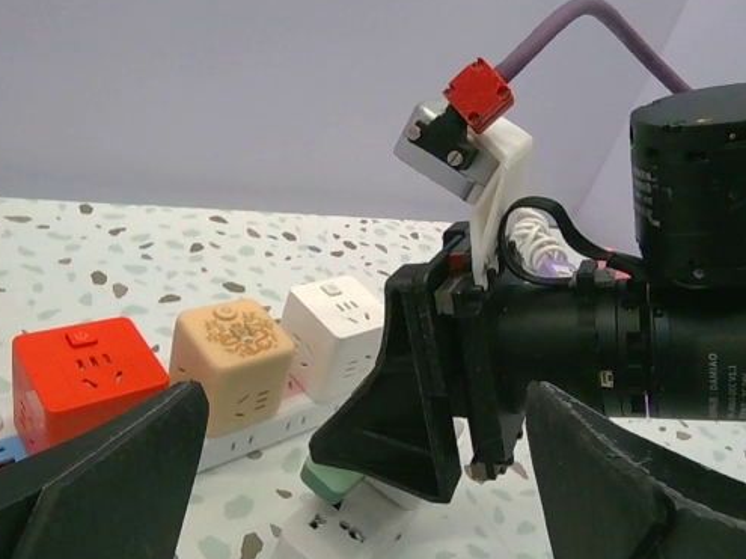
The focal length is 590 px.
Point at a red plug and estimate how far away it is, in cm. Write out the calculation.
Position in the image: (480, 94)
Endpoints: (460, 72), (499, 116)
Apparent span = sqrt((499 - 460)**2 + (116 - 72)**2) = 59 px
Physical span ~ 2.0 cm
Depth = focal length * physical span / apparent span = 590 * 2.0 / 59 = 20.0 cm
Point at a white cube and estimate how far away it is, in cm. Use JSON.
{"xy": [332, 317], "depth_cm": 39.1}
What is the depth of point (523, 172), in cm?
22.9
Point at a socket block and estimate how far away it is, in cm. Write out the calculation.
Position in the image: (231, 347)
Endpoints: (212, 306), (256, 423)
Apparent span = sqrt((256 - 212)**2 + (423 - 306)**2) = 125 px
Physical span ~ 7.8 cm
Depth = focal length * physical span / apparent span = 590 * 7.8 / 125 = 36.8 cm
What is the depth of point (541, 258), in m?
0.242
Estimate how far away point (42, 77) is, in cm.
52.8
